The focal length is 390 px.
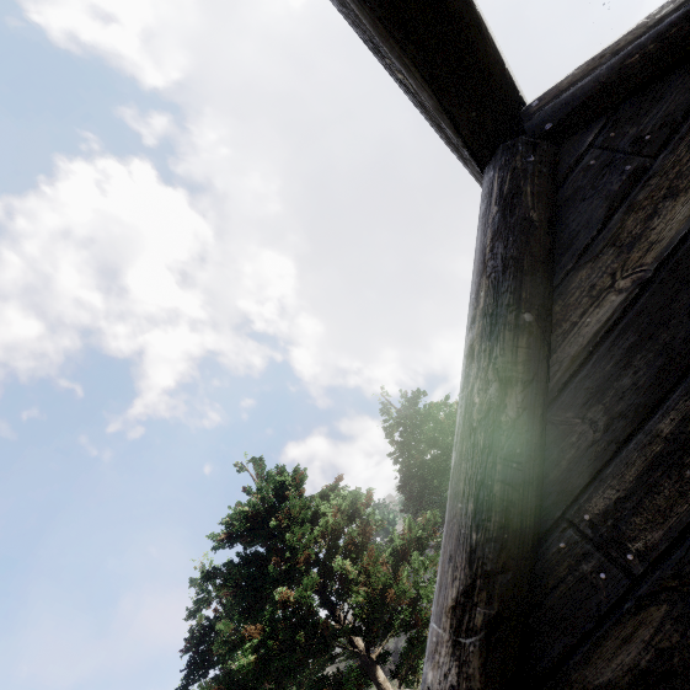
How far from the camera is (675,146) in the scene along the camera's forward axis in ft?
5.70

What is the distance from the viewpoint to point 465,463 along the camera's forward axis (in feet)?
5.69

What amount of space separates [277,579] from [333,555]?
5.91ft

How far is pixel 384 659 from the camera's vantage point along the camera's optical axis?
8138 millimetres

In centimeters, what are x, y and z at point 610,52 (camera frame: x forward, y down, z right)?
(191, -138, 125)

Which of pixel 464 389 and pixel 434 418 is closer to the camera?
pixel 464 389

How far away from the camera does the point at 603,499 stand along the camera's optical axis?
5.06ft

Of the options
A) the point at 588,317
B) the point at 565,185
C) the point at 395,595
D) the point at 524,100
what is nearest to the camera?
the point at 588,317

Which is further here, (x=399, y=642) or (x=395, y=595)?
(x=399, y=642)

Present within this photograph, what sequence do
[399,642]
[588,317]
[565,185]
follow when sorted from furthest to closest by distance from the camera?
[399,642] > [565,185] > [588,317]

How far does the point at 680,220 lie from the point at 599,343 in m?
0.59

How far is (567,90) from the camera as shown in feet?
6.52

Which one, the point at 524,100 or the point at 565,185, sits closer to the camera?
the point at 565,185

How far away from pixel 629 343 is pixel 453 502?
100 cm

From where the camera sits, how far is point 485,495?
162 centimetres

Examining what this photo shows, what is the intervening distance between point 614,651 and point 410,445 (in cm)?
1628

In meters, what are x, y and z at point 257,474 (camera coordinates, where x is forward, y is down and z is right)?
(10.19, 3.39, -2.28)

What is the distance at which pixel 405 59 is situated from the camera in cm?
174

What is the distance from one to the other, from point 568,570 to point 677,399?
78 cm

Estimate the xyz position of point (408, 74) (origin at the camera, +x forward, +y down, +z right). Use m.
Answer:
(1.81, -1.22, 0.29)

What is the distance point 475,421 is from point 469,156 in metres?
1.53

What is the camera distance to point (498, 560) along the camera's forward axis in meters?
1.56

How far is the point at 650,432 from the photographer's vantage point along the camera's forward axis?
1515mm
